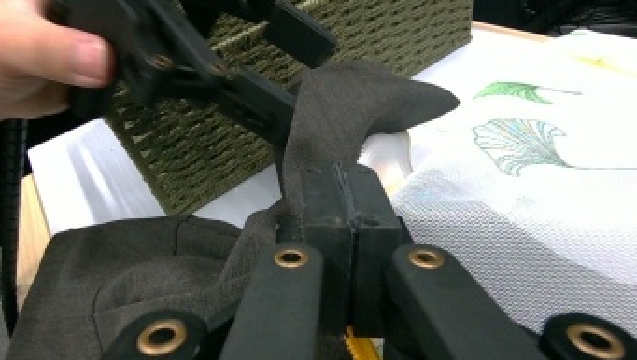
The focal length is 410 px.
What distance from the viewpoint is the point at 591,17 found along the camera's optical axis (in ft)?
5.53

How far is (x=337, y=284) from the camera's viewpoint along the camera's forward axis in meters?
0.08

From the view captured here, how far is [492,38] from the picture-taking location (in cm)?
46.1

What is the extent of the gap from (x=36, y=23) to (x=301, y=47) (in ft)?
0.42

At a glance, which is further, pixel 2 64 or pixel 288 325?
pixel 2 64

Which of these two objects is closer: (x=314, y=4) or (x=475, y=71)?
(x=314, y=4)

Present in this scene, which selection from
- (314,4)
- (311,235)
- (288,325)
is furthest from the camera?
(314,4)

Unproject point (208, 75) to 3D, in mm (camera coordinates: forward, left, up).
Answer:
(155, 43, 41)

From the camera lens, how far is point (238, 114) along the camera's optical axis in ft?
0.57

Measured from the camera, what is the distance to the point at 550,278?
0.10m

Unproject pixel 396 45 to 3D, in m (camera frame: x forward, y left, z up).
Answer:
(0.393, -0.075, 0.131)

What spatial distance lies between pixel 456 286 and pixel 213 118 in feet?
0.89

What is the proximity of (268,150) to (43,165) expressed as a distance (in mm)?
285

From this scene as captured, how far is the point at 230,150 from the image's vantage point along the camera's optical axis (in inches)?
13.04

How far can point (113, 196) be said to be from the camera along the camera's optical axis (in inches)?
14.82

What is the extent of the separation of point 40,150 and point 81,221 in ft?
0.60

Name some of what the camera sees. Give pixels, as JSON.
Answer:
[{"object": "dark cloth", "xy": [353, 101]}]

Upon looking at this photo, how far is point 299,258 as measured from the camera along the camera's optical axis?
74mm
